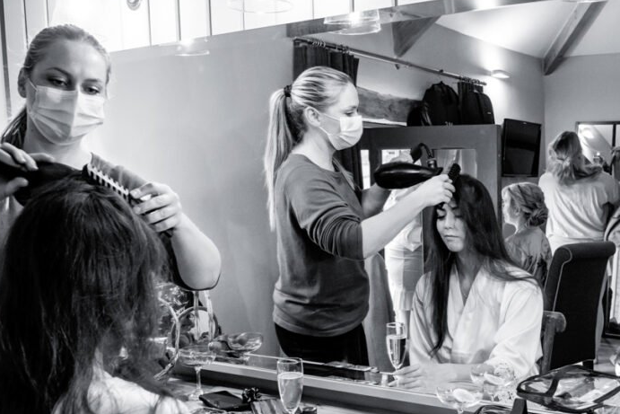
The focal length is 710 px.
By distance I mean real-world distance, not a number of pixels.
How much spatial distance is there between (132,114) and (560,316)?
149 centimetres

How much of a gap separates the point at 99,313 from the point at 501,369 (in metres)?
1.07

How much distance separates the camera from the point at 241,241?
7.19ft

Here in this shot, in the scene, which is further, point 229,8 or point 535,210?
point 229,8

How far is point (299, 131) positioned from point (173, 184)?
22.1 inches

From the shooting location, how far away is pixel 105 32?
244 centimetres

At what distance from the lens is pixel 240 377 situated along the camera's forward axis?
7.19 feet

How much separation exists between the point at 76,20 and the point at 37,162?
972 mm

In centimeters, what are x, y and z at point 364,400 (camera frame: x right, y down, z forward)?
(15, 54, 196)

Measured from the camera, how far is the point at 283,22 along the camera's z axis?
2105 mm

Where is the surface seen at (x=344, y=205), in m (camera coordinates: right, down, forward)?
(0.09, 0.00, 1.94)

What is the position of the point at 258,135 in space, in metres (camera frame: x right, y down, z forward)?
(-0.15, -0.21, 2.11)

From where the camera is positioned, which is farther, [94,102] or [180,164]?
[180,164]

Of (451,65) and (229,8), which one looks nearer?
(451,65)

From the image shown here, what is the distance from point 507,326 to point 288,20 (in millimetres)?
1064

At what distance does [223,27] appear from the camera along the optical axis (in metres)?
2.26

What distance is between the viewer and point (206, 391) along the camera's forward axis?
2.13 m

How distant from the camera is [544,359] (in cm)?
173

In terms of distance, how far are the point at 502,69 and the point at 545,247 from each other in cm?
44

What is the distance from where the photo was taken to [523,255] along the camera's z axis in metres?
1.74

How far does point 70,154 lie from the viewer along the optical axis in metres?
1.84
